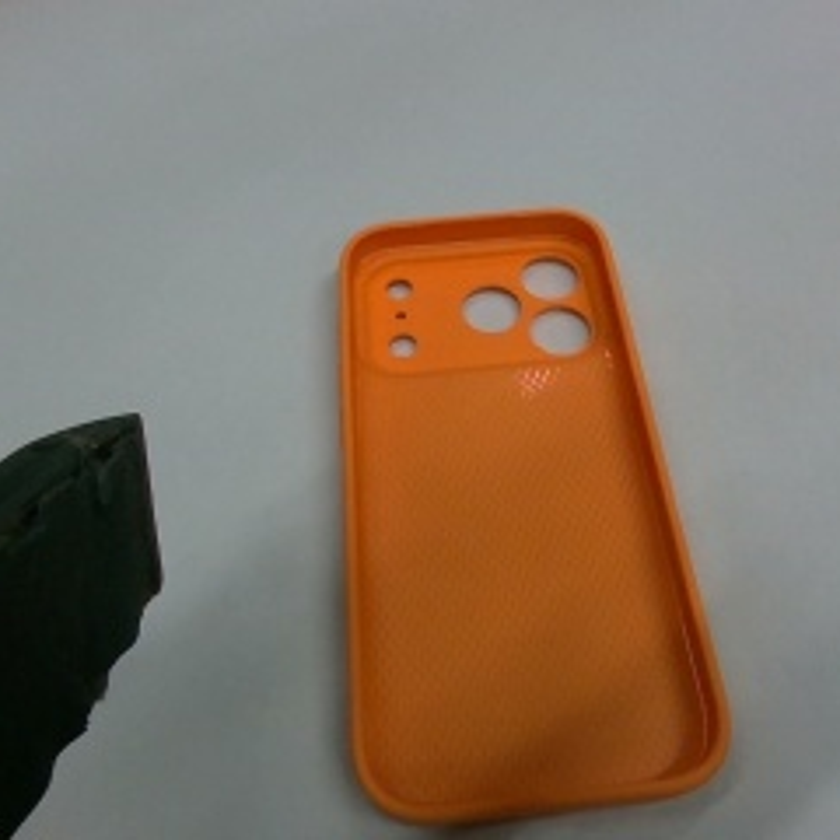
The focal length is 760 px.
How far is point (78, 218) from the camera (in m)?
0.243
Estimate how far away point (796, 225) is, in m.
0.232
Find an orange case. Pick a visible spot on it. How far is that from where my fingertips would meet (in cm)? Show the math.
Where the fingertips would meet: pixel (526, 433), depth ≈ 11.2 cm
Orange case: pixel (537, 698), depth ≈ 16.1 cm
Ahead = object depth - fingertip depth = 16.1 - 11.2 = 4.9 cm
Right of the fingertips ≈ 0.7 cm
Down from the fingertips ≈ 5.7 cm
Distance = sqrt(ahead^2 + right^2 + down^2) = sqrt(4.9^2 + 0.7^2 + 5.7^2) = 7.5 cm
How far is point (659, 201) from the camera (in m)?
0.239
